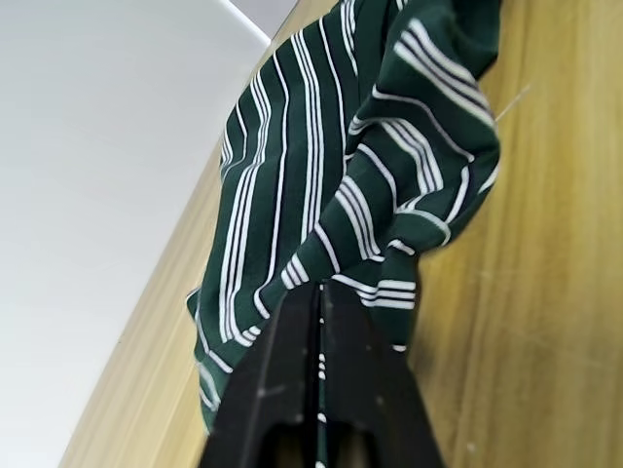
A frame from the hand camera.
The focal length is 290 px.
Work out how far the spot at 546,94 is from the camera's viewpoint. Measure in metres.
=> 0.13 metres.
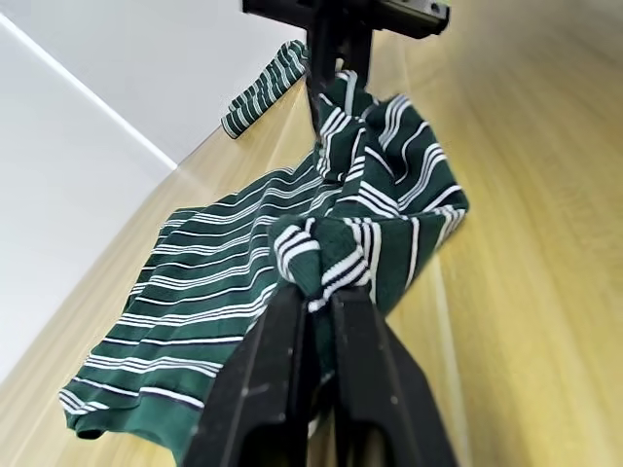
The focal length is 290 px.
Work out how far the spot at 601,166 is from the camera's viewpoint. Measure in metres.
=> 0.12 metres.
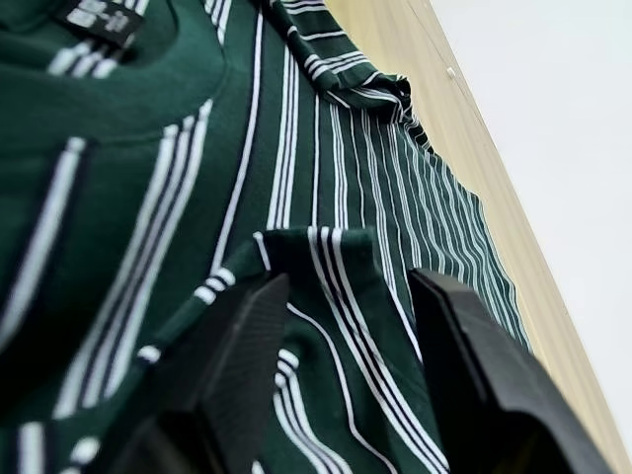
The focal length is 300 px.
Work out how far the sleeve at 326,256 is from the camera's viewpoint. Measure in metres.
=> 0.12 metres.
